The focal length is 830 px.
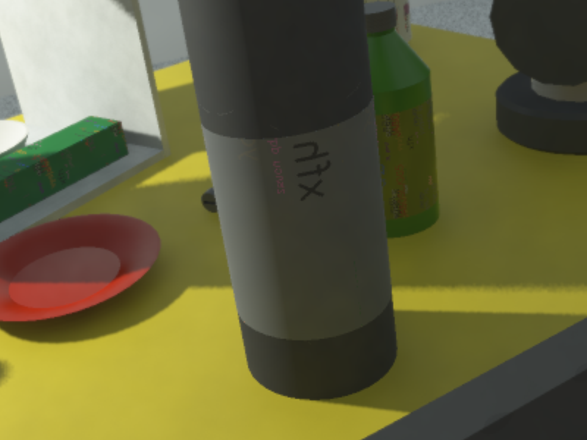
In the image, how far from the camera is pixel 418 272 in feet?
1.843

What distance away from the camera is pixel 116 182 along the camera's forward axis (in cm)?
75.3

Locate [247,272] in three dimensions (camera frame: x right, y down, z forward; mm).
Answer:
(-24, 27, 436)

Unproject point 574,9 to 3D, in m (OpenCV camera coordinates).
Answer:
(0.205, -0.155, 0.639)

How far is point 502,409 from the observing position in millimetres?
287

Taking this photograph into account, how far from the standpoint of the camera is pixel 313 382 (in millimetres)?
454

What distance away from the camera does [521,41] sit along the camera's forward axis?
673 millimetres

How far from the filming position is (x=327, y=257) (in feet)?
1.377

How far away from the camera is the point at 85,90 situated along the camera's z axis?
2.709 ft

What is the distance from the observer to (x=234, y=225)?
0.426 metres

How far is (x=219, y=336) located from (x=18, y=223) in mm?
261
